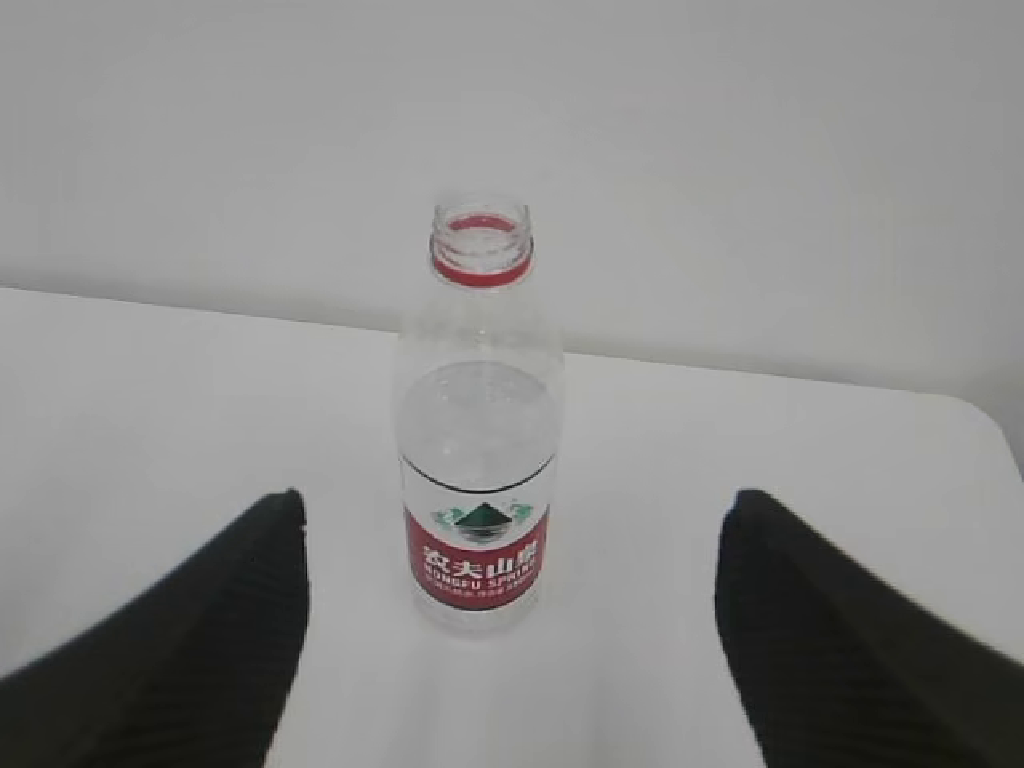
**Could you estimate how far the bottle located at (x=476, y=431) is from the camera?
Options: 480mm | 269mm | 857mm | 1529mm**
269mm

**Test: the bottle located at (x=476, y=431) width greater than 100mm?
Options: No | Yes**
No

